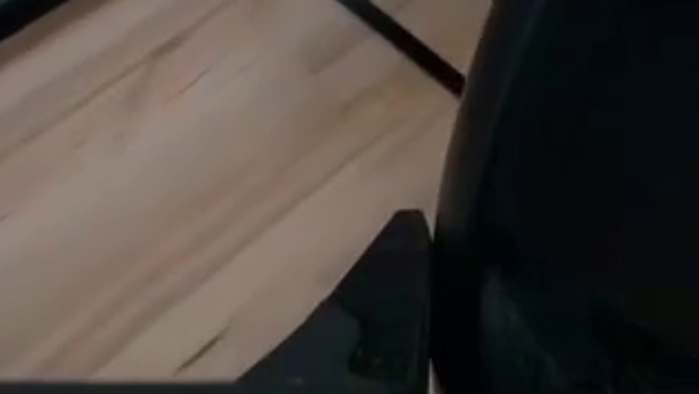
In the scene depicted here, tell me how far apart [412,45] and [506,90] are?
0.277m

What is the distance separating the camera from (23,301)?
30.4 cm

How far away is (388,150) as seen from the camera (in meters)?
0.328

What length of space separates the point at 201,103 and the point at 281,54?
4.7 cm

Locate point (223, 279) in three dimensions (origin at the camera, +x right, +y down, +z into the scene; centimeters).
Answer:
(-5.1, 3.3, 30.4)

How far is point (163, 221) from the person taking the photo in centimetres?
31.8

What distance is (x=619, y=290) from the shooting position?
13.6cm

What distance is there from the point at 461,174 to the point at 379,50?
0.275m

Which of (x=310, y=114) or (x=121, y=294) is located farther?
(x=310, y=114)

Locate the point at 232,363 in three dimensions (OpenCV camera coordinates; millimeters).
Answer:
(-45, 63, 287)

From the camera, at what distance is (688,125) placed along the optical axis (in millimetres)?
131

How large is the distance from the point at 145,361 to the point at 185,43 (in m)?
0.161

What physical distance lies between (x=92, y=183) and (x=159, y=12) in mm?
104

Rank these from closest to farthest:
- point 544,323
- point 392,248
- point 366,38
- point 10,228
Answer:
point 544,323
point 392,248
point 10,228
point 366,38

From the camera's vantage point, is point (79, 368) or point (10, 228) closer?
point (79, 368)

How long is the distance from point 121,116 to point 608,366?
31.6cm

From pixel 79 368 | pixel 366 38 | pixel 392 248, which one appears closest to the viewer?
pixel 392 248

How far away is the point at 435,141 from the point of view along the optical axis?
329 mm

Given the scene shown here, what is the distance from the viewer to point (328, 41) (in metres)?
0.360

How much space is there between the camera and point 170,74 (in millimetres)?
356

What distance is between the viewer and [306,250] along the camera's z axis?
12.11 inches

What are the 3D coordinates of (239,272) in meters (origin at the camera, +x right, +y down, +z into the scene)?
(-0.045, 0.030, 0.305)

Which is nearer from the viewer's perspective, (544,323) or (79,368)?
(544,323)
